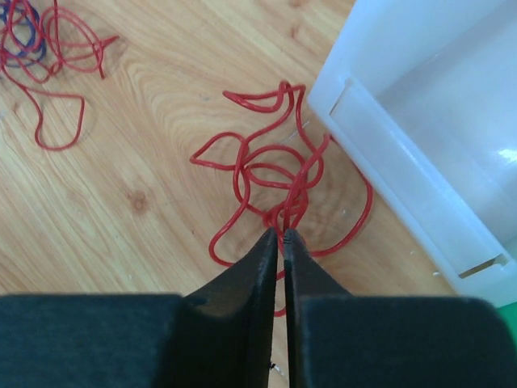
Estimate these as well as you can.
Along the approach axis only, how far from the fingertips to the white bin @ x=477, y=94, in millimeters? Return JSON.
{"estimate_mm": 75}
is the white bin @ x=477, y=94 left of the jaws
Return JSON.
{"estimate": false}
